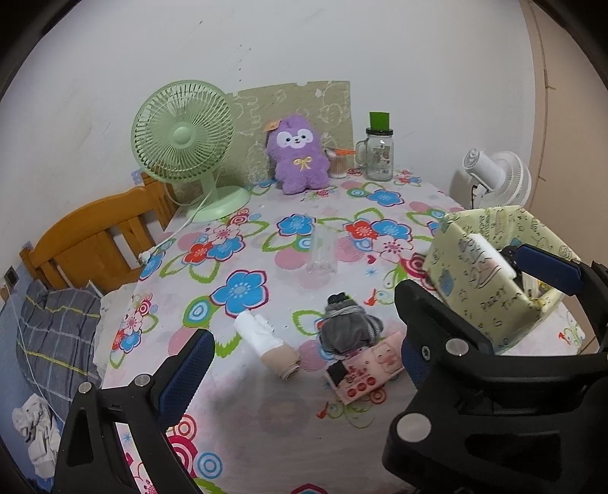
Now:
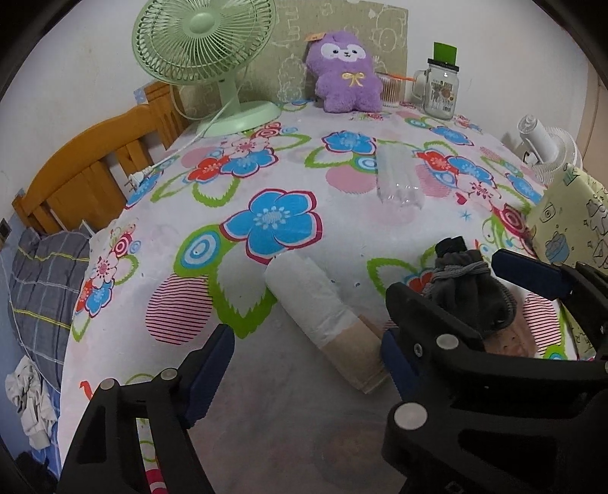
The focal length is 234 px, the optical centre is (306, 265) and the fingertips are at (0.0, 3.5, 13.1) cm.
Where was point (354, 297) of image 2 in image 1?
[282, 333]
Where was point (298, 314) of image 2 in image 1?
[251, 344]
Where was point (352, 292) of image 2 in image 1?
[282, 331]
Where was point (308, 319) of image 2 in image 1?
[256, 345]
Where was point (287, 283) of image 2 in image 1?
[245, 328]
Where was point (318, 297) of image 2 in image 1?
[260, 334]
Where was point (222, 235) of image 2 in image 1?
[210, 302]
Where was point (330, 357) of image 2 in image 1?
[265, 362]
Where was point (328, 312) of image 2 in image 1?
[265, 341]
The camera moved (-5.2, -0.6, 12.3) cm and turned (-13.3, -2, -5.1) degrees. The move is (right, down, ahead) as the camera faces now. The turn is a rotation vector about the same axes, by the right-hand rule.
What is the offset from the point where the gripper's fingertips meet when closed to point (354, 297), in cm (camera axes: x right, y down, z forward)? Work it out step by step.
Same point in image 1: (282, 333)
Lens distortion: small
Corrected for the turn = (282, 333) rotated by (13.3, 2, 5.1) degrees = (288, 275)
Disparity in x = 288 - 354 = -66 px
Pixels from centre = 288 - 306 = -18 px
Depth = (focal length * move right - pixels from centre * move ahead) / disparity = (234 * (-5.2) - (-18) * 12.3) / (-66) = (-1216.8 - (-221.4)) / (-66) = -995.4 / (-66) = 15.1 cm
Right of the camera = (x - centre x) * depth / focal length = (354 - 306) * 15.1 / 234 = 3.1 cm
Down from the camera = (y - centre y) * depth / focal length = (297 - 265) * 15.1 / 234 = 2.1 cm
Offset = (right, down, depth) - fingertips = (3.1, 2.1, 15.1) - (0.0, 3.5, 13.1) = (3.1, -1.4, 2.0) cm
Would closing now pinch that exact spot? no
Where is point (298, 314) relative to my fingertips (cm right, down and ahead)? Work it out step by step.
Same point in image 1: (251, 344)
Lens distortion: too large to triangulate
Estimated depth ≈ 13.0 cm
Right of the camera = (x - centre x) * depth / focal length = (298 - 306) * 13.0 / 234 = -0.4 cm
Down from the camera = (y - centre y) * depth / focal length = (314 - 265) * 13.0 / 234 = 2.7 cm
Offset = (right, down, depth) - fingertips = (-0.4, 2.7, 13.0) - (0.0, 3.5, 13.1) = (-0.4, -0.8, -0.1) cm
Would closing now pinch that exact spot? yes
